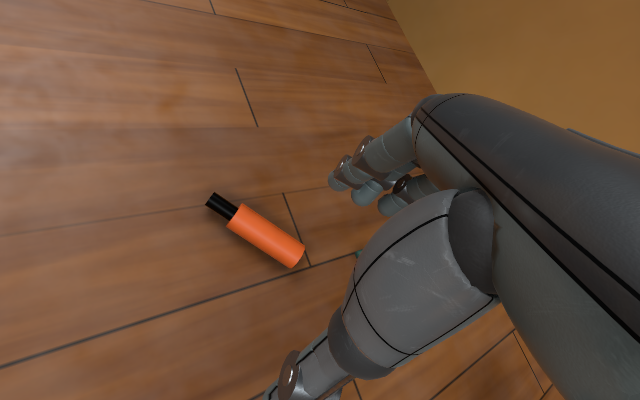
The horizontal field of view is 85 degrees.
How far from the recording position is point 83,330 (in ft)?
0.845

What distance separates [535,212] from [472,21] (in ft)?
3.137

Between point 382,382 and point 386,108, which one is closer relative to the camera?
point 382,382

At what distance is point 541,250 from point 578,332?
0.57 inches

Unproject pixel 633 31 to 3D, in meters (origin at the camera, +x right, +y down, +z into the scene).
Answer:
(0.566, -0.304, 0.637)

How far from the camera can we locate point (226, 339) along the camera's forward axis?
30.7cm

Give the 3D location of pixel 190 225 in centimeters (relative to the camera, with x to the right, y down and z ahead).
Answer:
(-12.2, 2.4, 33.3)

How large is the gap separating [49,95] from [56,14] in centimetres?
10.2

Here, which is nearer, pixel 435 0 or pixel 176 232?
pixel 176 232

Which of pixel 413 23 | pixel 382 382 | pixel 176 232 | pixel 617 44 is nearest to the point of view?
pixel 176 232

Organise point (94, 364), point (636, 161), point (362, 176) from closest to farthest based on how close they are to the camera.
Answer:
1. point (636, 161)
2. point (362, 176)
3. point (94, 364)

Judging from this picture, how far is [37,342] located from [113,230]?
0.093 meters

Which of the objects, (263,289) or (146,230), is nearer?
(146,230)

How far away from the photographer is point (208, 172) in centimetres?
36.8

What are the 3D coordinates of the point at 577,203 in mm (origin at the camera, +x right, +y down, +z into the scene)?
(47, 1, 64)

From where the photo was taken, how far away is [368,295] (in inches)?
3.90

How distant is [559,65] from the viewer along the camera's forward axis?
0.731m

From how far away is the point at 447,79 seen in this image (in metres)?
0.925

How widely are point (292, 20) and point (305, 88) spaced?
0.141 metres

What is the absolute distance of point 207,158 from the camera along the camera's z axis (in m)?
0.374

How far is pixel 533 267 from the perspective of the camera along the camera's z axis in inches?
2.58

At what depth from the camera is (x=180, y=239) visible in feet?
1.059

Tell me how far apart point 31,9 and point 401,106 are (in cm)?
51.3
